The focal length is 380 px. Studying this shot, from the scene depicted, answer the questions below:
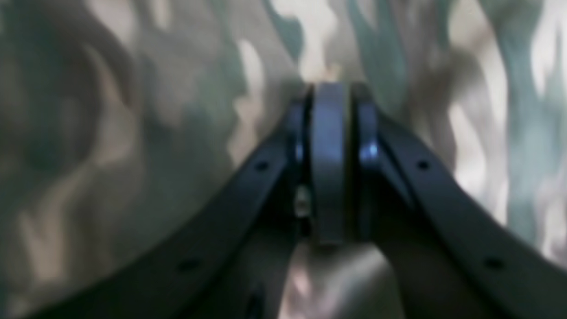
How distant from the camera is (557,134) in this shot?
0.12 metres

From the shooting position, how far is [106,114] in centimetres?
13.3

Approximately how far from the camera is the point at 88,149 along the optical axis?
134 mm

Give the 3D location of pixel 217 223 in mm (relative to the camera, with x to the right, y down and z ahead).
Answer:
(-11, 11, 70)

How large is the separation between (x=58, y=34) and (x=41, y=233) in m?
0.06

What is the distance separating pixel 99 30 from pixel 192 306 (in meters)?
0.11

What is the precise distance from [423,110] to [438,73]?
15mm

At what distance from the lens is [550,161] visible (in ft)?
0.41

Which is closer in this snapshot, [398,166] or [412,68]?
[398,166]

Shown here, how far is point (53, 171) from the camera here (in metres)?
0.14

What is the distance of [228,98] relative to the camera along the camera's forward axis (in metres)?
0.13

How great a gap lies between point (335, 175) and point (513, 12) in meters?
0.10

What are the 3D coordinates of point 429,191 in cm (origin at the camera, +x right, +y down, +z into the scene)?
(2.8, 0.6, 7.1)

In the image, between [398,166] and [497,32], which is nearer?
[398,166]

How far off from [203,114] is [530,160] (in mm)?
117

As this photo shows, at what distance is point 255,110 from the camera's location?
0.430ft

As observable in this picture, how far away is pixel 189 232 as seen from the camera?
0.07 metres

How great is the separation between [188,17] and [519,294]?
12.1 centimetres

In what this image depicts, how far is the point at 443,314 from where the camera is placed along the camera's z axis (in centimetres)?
6.5

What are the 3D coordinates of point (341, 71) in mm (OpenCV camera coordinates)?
(20, -31, 129)
